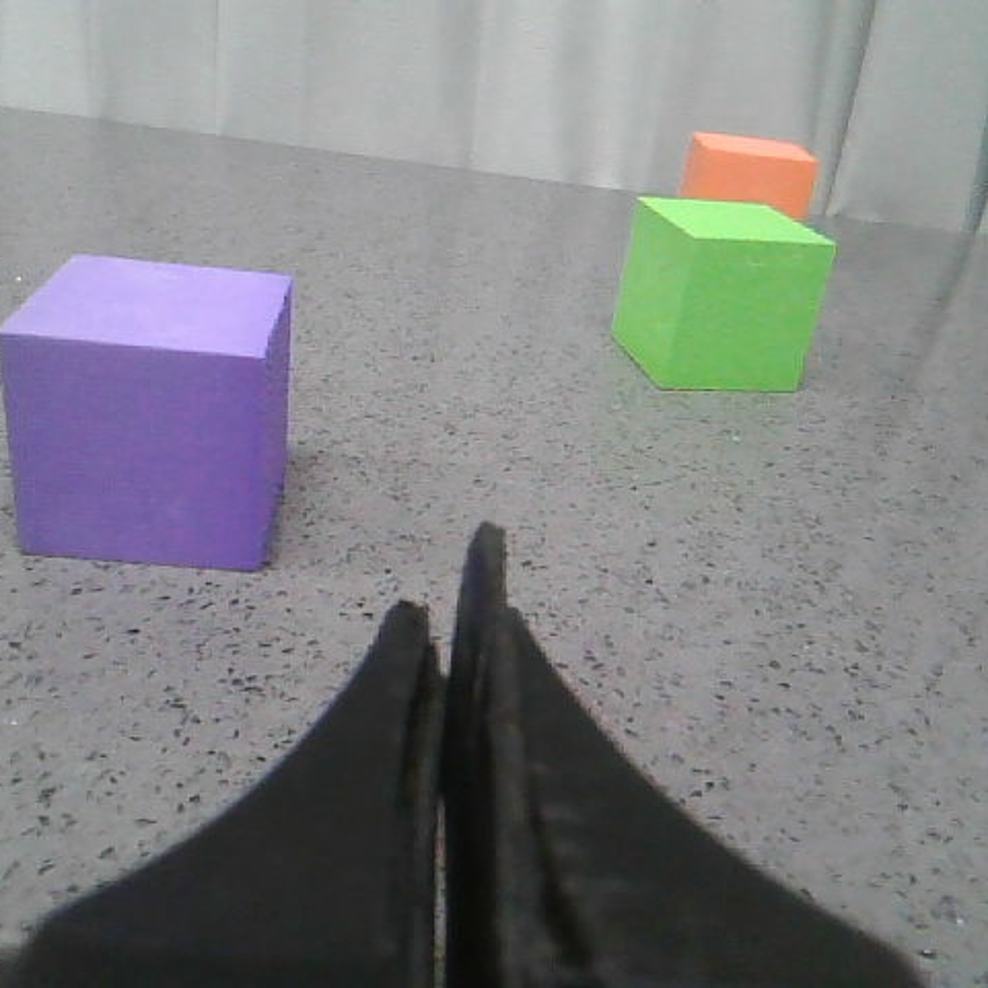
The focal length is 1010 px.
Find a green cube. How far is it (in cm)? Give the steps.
Position in the image: (725, 291)
Edge pixels: (623, 279), (819, 316)
Size in pixels = √((819 - 623)² + (316 - 279)²) = 199 px
Real size ≈ 8.1 cm
Depth = focal length × real size / size in pixels = 1010 × 8.1 / 199 = 41.1 cm
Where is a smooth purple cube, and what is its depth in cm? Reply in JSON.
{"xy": [149, 408], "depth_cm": 23.7}
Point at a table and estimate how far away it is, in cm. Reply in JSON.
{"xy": [873, 618], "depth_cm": 27.3}
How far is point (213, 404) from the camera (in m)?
0.237
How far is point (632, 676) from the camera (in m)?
0.239
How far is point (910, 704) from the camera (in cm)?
24.2
